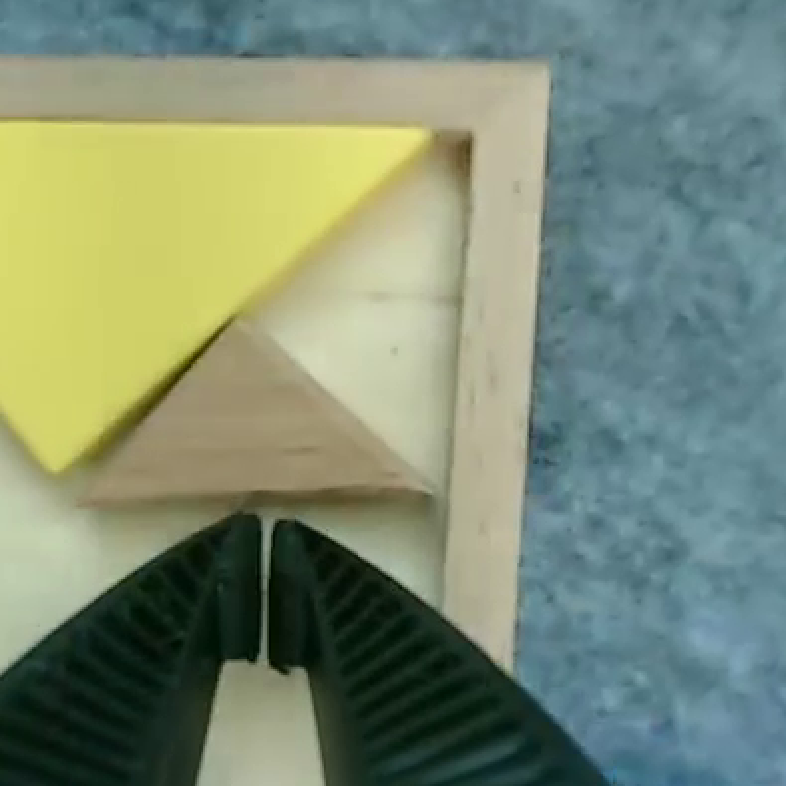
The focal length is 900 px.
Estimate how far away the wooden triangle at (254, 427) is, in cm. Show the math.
Actual span ≈ 2.3 cm
Edge pixels: (252, 328), (256, 496)
Apparent span = √((256 - 252)² + (496 - 328)²) = 168 px
Depth = focal length × actual span / apparent span = 900 × 2.3 / 168 = 12.3 cm
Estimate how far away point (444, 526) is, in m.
0.119
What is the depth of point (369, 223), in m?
0.124
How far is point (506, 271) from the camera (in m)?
0.116
